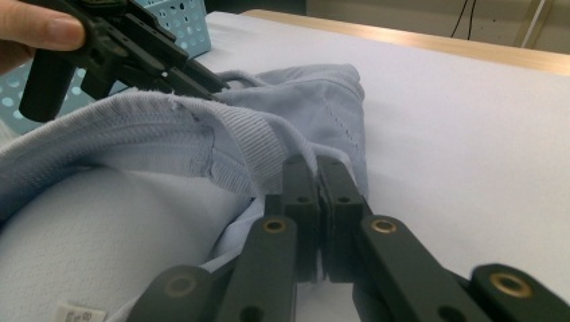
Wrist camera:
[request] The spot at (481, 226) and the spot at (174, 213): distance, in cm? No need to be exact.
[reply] 18 centimetres
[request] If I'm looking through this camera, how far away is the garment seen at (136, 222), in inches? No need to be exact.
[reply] 4 inches
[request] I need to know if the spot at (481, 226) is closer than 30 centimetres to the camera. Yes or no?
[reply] Yes
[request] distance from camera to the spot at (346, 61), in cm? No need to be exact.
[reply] 36 centimetres
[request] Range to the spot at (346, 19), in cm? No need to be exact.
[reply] 154 centimetres
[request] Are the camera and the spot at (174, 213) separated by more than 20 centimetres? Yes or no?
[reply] No
